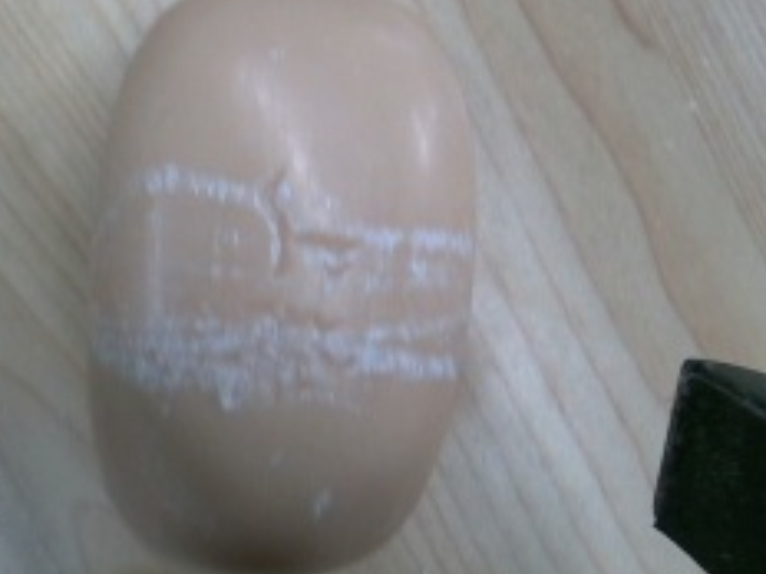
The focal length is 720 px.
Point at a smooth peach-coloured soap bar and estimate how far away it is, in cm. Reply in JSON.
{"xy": [282, 258], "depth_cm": 9.6}
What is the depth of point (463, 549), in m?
0.134
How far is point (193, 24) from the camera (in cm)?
10.0
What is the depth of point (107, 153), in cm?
10.1
